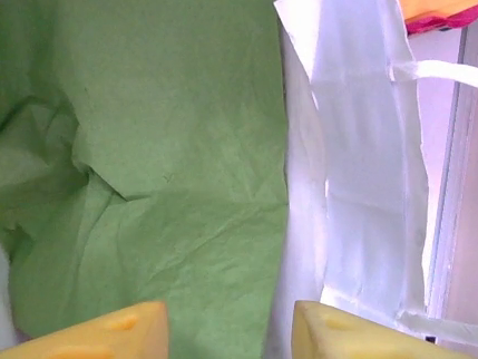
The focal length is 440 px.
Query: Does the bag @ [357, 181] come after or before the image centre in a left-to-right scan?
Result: After
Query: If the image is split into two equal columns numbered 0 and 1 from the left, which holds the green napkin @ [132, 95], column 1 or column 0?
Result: Column 0
